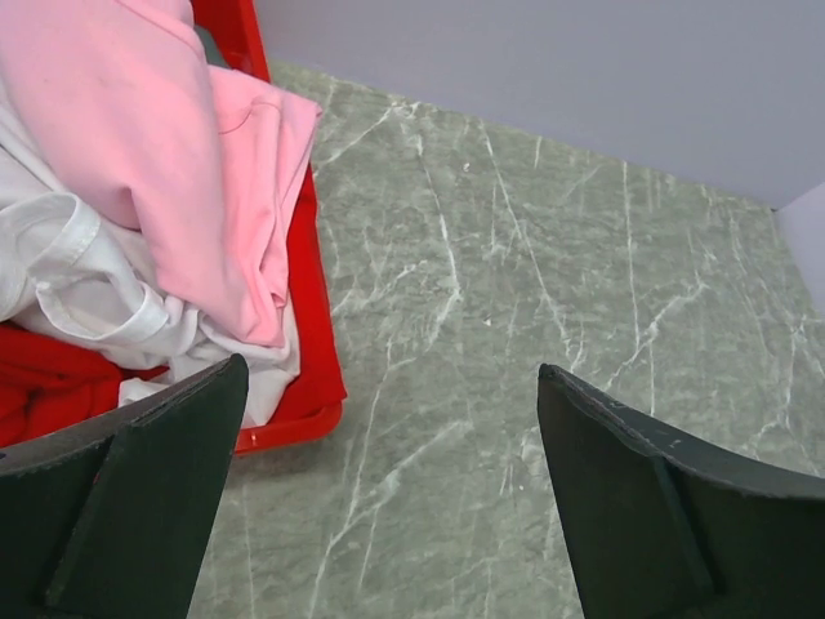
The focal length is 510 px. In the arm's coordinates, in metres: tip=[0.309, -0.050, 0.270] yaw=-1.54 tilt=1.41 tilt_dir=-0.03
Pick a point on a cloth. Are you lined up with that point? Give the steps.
Cloth: pixel (187, 151)
Spot straight below the gripper: (262, 502)
Error right in the picture ≈ -0.091 m
Error up in the picture ≈ 0.168 m
Picture right, in the arm's axes = (cos(yaw), sin(yaw)) = (cos(-1.54), sin(-1.54)) = (0.031, -1.000)
Picture up, in the arm's axes = (-sin(yaw), cos(yaw)) = (1.000, 0.031)
Move = error right * picture right + error up * picture up = -0.091 * (0.031, -1.000) + 0.168 * (1.000, 0.031) = (0.165, 0.096) m
Target = tip + move = (0.309, -0.050) + (0.165, 0.096) = (0.474, 0.046) m
Length of the move = sqrt(0.165^2 + 0.096^2) = 0.191 m
Lined up (within 0.02 m)? 0.191 >= 0.02, so no
